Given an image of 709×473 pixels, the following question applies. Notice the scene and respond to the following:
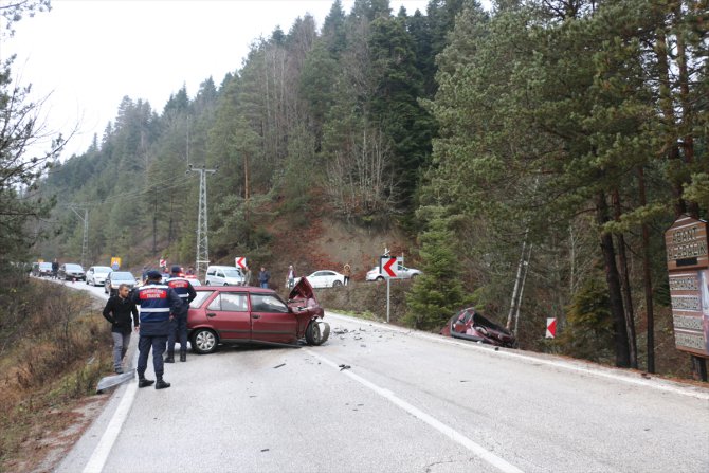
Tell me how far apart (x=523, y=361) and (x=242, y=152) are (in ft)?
138

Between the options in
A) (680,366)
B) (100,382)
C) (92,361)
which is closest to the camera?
(100,382)

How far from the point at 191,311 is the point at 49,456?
6427 millimetres

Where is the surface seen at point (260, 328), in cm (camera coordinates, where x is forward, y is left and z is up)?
(1215, 216, -213)

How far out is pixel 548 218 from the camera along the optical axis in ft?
48.5

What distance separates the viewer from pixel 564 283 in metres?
25.7

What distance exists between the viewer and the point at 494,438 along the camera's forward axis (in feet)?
17.2

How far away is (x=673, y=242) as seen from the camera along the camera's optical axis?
1003 centimetres

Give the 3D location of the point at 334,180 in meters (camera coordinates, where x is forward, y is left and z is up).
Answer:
(47.75, 1.78, 5.10)

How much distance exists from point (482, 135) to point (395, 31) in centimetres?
3945

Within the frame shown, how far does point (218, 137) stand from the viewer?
51.7 meters

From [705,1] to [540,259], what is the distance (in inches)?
684

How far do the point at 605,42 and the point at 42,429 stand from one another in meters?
11.9

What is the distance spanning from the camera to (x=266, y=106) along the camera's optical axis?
195 ft

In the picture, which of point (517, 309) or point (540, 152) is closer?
point (540, 152)

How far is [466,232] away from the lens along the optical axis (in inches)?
1211

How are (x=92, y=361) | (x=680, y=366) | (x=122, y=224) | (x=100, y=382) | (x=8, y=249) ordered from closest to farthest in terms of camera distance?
(x=100, y=382) → (x=92, y=361) → (x=8, y=249) → (x=680, y=366) → (x=122, y=224)

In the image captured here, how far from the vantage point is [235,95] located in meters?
58.9

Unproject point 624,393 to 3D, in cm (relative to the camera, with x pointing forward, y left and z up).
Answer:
(724, -372, -216)

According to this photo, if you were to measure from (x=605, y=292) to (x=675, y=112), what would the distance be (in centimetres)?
751

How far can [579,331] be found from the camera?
17.2 meters

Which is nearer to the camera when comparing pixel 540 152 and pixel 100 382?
pixel 100 382

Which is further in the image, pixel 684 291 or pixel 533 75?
pixel 533 75
